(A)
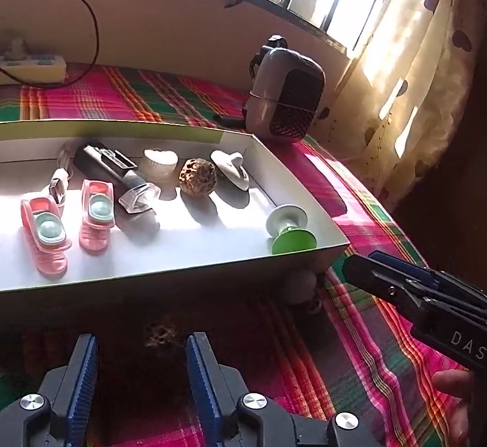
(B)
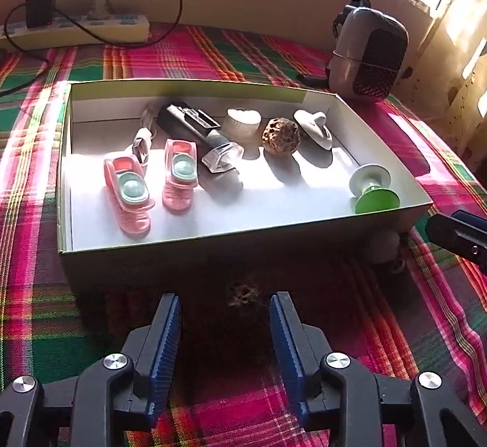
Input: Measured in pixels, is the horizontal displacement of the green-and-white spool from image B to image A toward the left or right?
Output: left
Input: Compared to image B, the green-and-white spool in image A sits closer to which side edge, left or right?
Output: left
